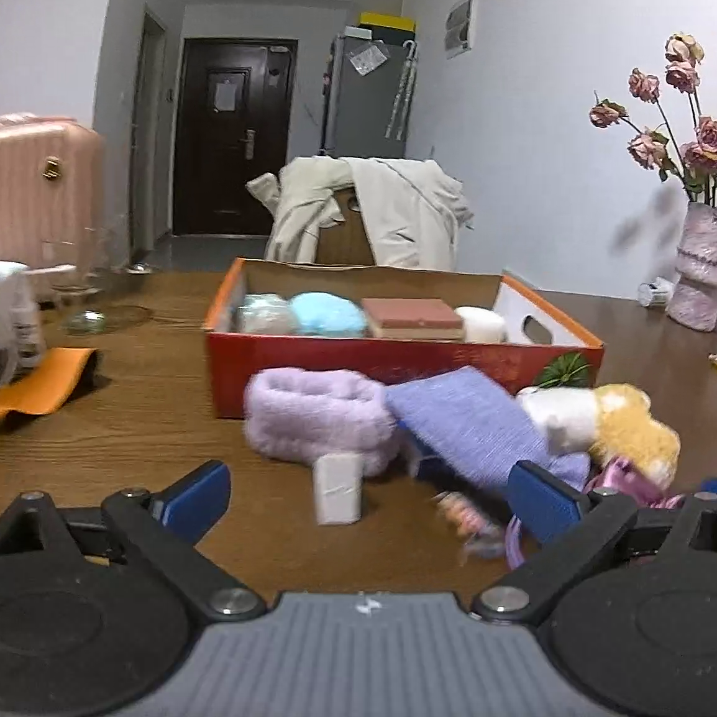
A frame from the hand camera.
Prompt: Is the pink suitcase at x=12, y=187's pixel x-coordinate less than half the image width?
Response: yes

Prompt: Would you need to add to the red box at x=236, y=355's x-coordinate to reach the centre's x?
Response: yes

